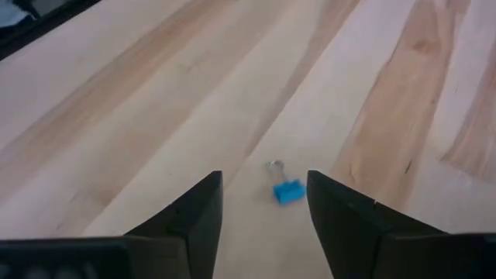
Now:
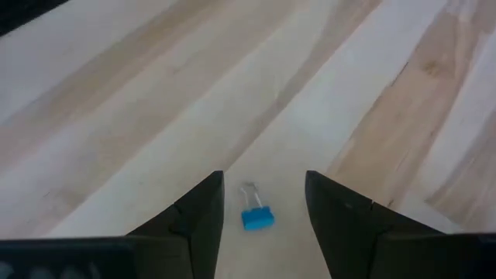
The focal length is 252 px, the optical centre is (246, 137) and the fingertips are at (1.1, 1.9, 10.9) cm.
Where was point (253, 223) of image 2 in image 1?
[286, 195]
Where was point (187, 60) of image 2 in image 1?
[195, 59]
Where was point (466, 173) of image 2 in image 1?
[472, 129]
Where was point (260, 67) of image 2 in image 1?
[263, 61]
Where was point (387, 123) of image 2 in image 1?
[391, 96]
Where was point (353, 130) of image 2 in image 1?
[361, 106]
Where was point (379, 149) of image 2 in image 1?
[388, 120]
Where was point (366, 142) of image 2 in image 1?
[376, 114]
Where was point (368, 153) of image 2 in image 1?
[379, 124]
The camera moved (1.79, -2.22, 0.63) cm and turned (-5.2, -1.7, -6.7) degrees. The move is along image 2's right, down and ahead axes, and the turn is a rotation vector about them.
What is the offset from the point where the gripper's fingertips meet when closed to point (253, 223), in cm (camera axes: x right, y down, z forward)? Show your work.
In image 1: (286, 195)
Lens distortion: small
With the camera's turn undone = (286, 195) rotated by (5.2, 1.7, 6.7) degrees = (287, 176)
Shift in y = 176 − 223 = -47 px
Pixels from centre = 176 − 137 = 39 px
Depth = (focal length × move down − pixels from centre × move ahead) / shift = (252 × (-2.22) − 39 × 0.63) / (-47) = (-559.44 − 24.57) / (-47) = -584.01 / (-47) = 12.4 cm
Right of the camera = (x − centre x) × depth / focal length = (253 − 246) × 12.4 / 252 = 0.3 cm
Down from the camera = (y − centre y) × depth / focal length = (223 − 137) × 12.4 / 252 = 4.2 cm
From the fingertips = (right, down, depth) − fingertips = (0.3, 4.2, 12.4) − (1.1, 1.9, 10.9) = (-0.8, 2.3, 1.5) cm
Between the fingers? no
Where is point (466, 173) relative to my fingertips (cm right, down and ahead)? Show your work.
In image 1: (472, 129)
Lens distortion: small
With the camera's turn undone = (472, 129) rotated by (5.2, 1.7, 6.7) degrees = (487, 133)
Shift in y = 133 − 173 = -40 px
Pixels from centre = 133 − 137 = -4 px
Depth = (focal length × move down − pixels from centre × move ahead) / shift = (252 × (-2.22) − (-4) × 0.63) / (-40) = (-559.44 − (-2.52)) / (-40) = -556.92 / (-40) = 13.9 cm
Right of the camera ≈ 12.3 cm
Down from the camera ≈ 2.0 cm
From the fingertips = (right, down, depth) − fingertips = (12.3, 2.0, 13.9) − (1.1, 1.9, 10.9) = (11.2, 0.1, 3.0) cm
Between the fingers? no
